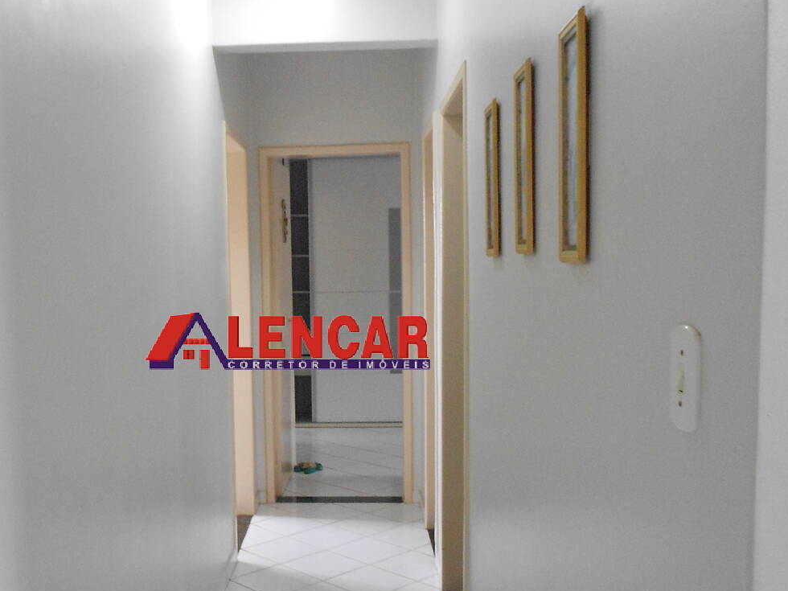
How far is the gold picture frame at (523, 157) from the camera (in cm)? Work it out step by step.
Edges: (523, 62), (525, 255)
Real size ≈ 40.3 cm
Size in the image = √((525 − 523)² + (255 − 62)²) = 193 px
Focal length ≈ 870 px
Depth = focal length × real size ÷ size in the image = 870 × 40.3 ÷ 193 = 181.7 cm
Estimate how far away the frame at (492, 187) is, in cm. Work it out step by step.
Edges: (492, 100), (493, 257)
Real size ≈ 40.8 cm
Size in the image = √((493 − 492)² + (257 − 100)²) = 157 px
Depth = focal length × real size ÷ size in the image = 870 × 40.8 ÷ 157 = 226.1 cm
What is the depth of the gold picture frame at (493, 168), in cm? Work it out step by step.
Edges: (491, 101), (493, 257)
Real size ≈ 40.6 cm
Size in the image = √((493 − 491)² + (257 − 101)²) = 156 px
Depth = focal length × real size ÷ size in the image = 870 × 40.6 ÷ 156 = 226.4 cm
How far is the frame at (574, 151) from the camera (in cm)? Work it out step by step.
Edges: (574, 15), (574, 264)
Real size ≈ 40.0 cm
Size in the image = 264 − 15 = 249 px
Depth = focal length × real size ÷ size in the image = 870 × 40.0 ÷ 249 = 139.8 cm
